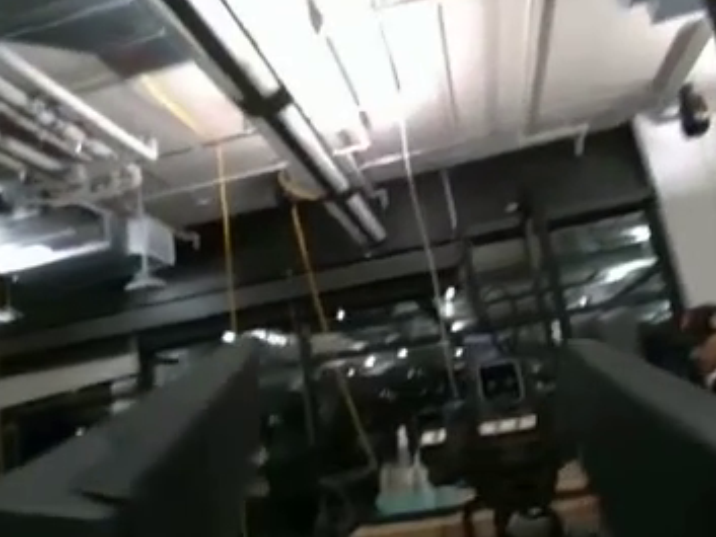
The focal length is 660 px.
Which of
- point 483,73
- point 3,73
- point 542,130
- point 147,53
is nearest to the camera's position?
point 147,53

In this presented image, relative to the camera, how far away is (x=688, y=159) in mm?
4452

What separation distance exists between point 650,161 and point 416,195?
65.27 inches

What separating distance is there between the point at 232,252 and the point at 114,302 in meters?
1.072

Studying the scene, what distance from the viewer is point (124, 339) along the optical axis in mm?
5268

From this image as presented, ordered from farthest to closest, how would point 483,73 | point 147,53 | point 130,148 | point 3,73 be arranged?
1. point 130,148
2. point 483,73
3. point 3,73
4. point 147,53

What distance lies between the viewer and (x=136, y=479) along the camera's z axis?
0.062m

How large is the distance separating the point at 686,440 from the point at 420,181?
4962mm

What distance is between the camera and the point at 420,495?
2.234 meters

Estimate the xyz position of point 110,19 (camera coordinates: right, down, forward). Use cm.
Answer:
(-82.6, -83.3, 216.7)

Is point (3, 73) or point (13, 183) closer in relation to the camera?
point (3, 73)

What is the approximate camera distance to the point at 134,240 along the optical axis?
198.26 inches

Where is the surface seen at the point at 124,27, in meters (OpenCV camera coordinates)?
(-0.793, -0.821, 2.209)

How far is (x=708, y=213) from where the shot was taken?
4.351 metres

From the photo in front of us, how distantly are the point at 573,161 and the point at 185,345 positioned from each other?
326.3 centimetres

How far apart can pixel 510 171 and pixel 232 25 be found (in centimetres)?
324.5

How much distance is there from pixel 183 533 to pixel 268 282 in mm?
5077

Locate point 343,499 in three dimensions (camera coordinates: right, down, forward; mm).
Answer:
(-98, 1587, 4542)

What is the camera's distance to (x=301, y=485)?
473.0 cm

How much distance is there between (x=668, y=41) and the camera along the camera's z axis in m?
3.777

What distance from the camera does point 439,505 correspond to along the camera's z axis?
2.127 m

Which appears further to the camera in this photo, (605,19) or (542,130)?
(542,130)

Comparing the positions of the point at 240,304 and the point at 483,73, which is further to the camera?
the point at 240,304
